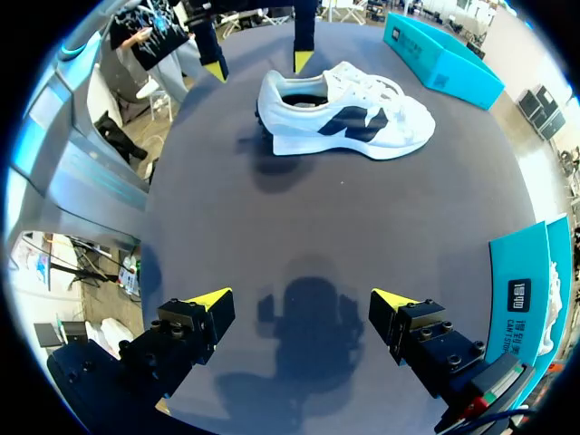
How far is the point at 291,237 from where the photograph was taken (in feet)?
0.82

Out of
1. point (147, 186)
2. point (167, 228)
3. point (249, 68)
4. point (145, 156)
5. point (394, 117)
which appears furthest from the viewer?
point (145, 156)

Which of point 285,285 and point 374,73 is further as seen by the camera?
point 374,73

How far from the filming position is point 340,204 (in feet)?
0.84

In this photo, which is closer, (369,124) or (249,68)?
(369,124)

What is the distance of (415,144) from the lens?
247 millimetres

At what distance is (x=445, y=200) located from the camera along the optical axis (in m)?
0.25

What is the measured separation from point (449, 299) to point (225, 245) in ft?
1.13

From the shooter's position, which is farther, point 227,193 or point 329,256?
point 227,193

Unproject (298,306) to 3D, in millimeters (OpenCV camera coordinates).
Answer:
(-5, 106, 225)

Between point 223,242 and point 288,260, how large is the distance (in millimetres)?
97

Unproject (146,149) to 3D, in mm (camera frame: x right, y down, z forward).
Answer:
(-1578, -745, 1333)

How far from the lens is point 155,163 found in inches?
31.89

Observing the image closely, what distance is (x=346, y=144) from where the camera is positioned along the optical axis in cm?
26.0

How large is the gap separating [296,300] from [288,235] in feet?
0.28

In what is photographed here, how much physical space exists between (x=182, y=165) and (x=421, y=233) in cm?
42.0

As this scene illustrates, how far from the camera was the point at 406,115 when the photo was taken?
21.7 cm

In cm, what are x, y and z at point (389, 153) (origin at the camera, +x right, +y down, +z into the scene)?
(13.3, -10.7, 25.9)

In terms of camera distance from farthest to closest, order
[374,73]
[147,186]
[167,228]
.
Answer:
1. [147,186]
2. [374,73]
3. [167,228]

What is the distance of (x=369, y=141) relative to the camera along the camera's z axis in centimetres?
24.5

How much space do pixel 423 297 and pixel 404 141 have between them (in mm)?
229

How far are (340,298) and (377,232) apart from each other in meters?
0.10

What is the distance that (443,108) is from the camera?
0.31 meters
